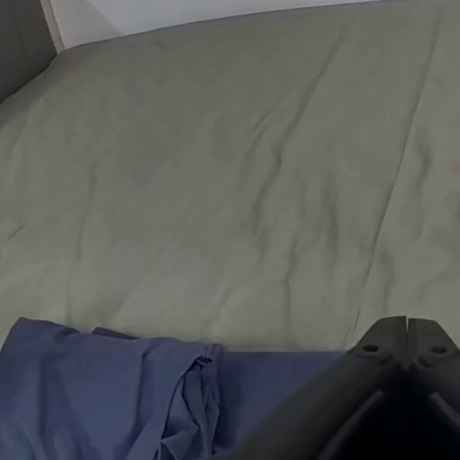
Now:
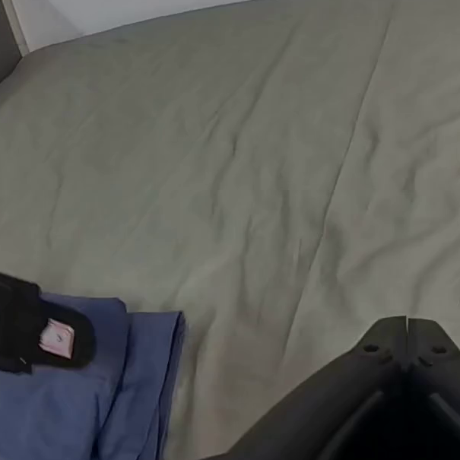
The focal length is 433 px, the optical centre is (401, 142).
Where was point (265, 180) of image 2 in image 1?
[312, 198]
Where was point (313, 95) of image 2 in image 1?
[360, 111]
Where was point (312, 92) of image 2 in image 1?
[359, 107]
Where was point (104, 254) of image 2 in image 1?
[138, 267]
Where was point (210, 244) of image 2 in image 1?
[252, 264]
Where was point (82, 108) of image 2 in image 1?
[118, 110]
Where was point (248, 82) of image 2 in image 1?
[292, 93]
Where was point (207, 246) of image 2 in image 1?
[250, 266]
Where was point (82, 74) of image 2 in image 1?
[118, 75]
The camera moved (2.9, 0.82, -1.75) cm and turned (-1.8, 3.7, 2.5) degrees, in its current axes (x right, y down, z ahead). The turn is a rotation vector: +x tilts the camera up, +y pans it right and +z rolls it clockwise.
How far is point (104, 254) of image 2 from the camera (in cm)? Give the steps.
Match in image 1: (138, 267)
Lens distortion: too large to triangulate
Depth ≈ 37.4 cm
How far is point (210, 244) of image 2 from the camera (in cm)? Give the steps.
Match in image 1: (252, 264)
Lens distortion: too large to triangulate
Depth ≈ 39.0 cm
